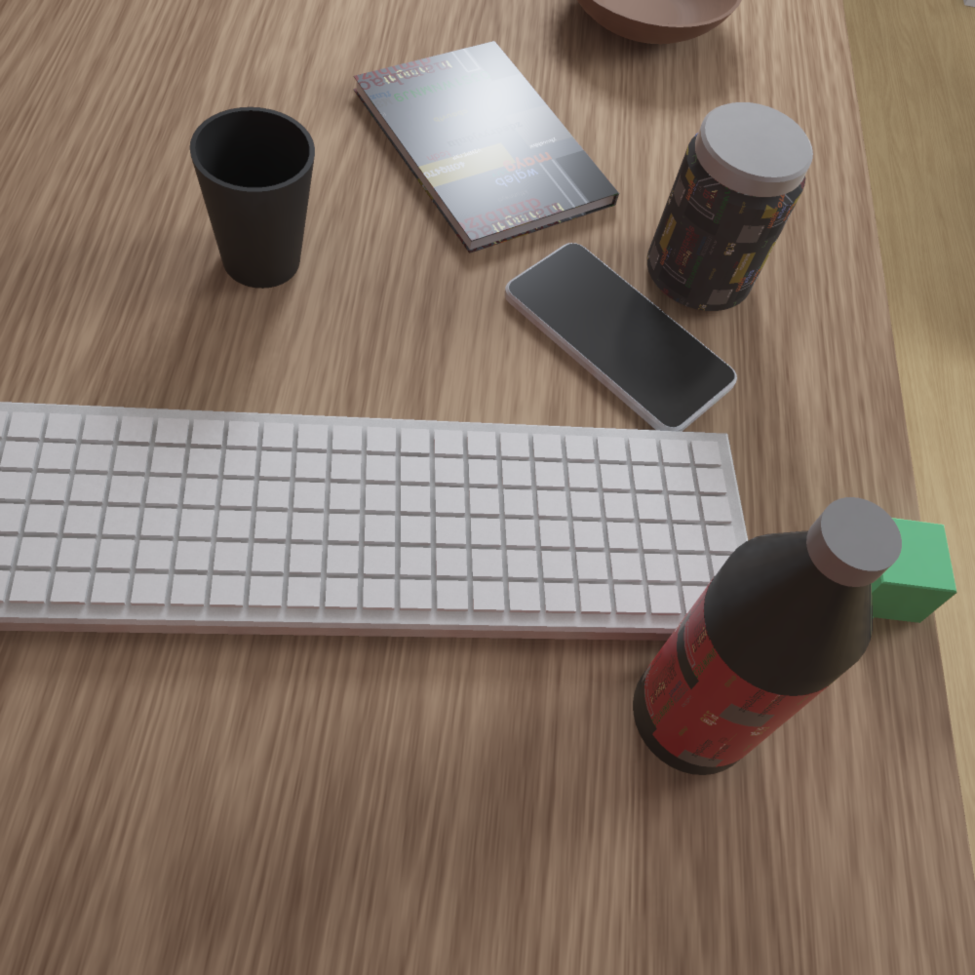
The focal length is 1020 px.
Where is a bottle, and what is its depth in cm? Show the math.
Pixel: (765, 638)
Edge pixels: (718, 571), (820, 692)
Size in pixels = √((820 - 718)² + (692 - 571)²) = 158 px
True size ≈ 6.3 cm
Distance from the camera = focal length · true size / size in pixels = 1020 · 6.3 / 158 = 40.7 cm
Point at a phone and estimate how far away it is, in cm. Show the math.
Pixel: (621, 337)
Edge pixels: (537, 263), (706, 409)
Size in pixels = √((706 - 537)² + (409 - 263)²) = 223 px
True size ≈ 14.8 cm
Distance from the camera = focal length · true size / size in pixels = 1020 · 14.8 / 223 = 67.7 cm
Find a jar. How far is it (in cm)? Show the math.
Pixel: (728, 205)
Edge pixels: (678, 301), (774, 109)
Size in pixels = √((774 - 678)² + (301 - 109)²) = 215 px
True size ≈ 12.8 cm
Distance from the camera = focal length · true size / size in pixels = 1020 · 12.8 / 215 = 60.7 cm
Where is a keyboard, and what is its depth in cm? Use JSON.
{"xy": [355, 525], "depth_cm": 54.4}
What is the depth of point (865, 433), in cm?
64.6
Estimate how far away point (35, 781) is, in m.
0.47
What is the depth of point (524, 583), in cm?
54.0
